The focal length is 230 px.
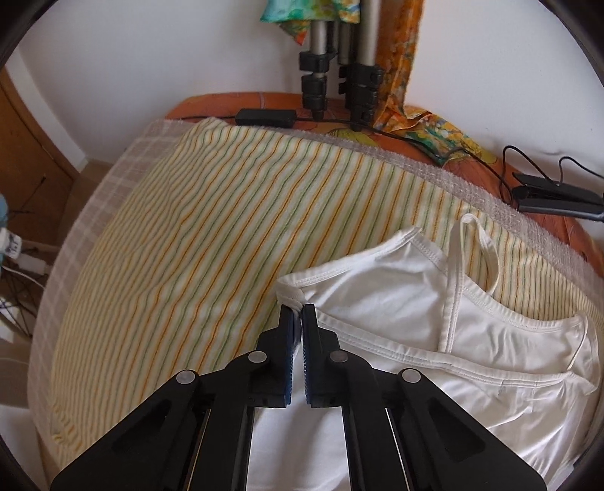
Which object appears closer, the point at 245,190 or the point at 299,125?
the point at 245,190

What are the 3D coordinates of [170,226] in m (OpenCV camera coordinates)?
(-0.103, -0.019, 0.166)

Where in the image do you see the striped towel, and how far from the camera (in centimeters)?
(211,227), 16.1 centimeters

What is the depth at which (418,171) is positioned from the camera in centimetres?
17.0

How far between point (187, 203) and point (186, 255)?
0.049 meters

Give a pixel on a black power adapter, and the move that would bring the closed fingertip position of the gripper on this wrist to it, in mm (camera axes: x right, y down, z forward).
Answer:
(266,116), offset (-34, -176, 82)

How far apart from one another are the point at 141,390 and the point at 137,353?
2.8 centimetres

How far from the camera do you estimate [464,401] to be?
9.0cm

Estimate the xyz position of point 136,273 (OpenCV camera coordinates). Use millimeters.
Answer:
(-129, 19, 152)

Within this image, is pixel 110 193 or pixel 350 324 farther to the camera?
pixel 110 193

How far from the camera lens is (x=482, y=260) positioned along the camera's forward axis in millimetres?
131

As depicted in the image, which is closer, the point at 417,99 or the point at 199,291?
the point at 199,291

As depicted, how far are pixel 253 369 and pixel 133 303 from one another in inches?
5.24

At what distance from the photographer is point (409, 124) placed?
0.615 feet

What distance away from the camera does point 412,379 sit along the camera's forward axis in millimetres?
60

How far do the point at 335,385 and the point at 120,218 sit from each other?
9.30 inches

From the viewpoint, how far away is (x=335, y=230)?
15.0 cm

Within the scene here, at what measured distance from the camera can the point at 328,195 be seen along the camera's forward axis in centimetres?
16.3

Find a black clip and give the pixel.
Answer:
[555,196]

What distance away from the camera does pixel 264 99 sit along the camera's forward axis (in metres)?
0.254
